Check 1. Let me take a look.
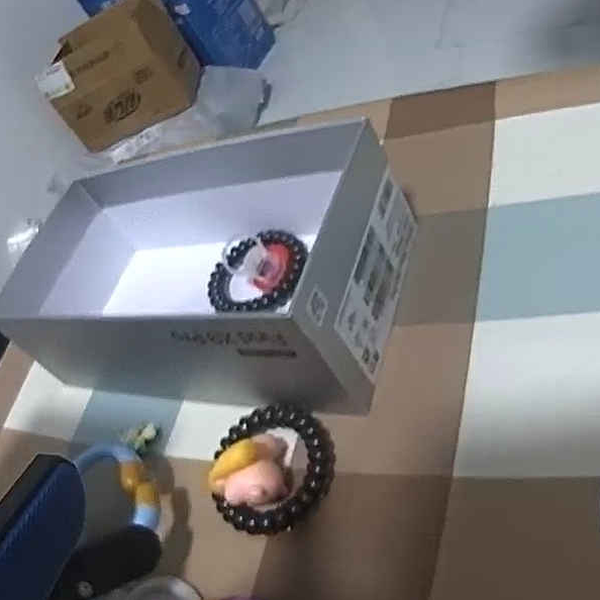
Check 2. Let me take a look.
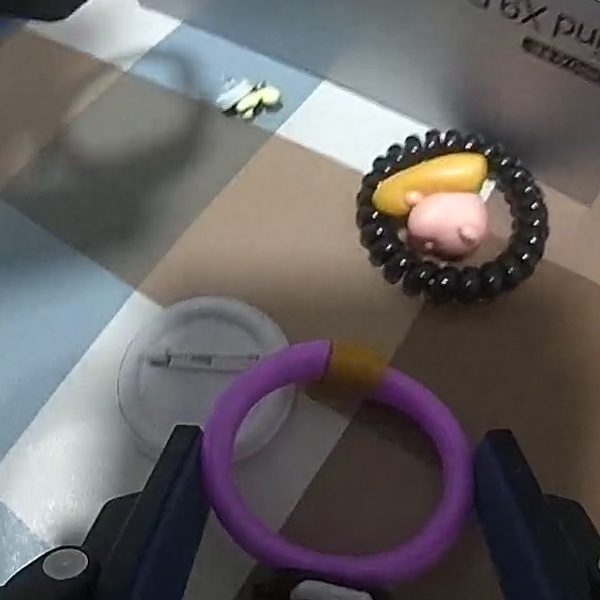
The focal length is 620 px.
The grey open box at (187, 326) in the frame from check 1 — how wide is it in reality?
Roughly 4.5 inches.

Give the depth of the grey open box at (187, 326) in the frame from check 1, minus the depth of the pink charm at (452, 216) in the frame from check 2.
2.7 inches.

